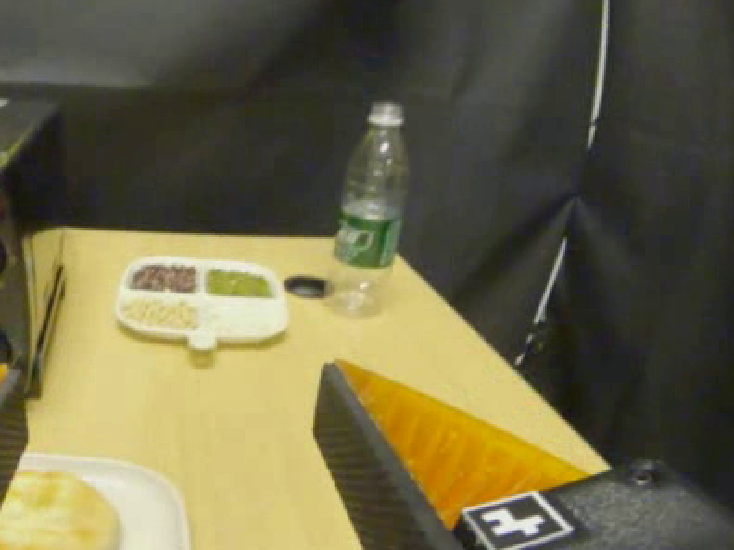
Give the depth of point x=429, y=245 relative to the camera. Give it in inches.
37.6 in
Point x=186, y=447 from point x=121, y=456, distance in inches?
1.8 in
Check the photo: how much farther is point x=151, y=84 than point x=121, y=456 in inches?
12.6 in
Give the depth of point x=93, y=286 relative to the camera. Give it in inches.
23.5 in
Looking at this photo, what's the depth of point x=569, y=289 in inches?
41.0 in
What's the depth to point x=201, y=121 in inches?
29.2 in
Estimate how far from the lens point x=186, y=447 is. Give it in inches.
15.8 in
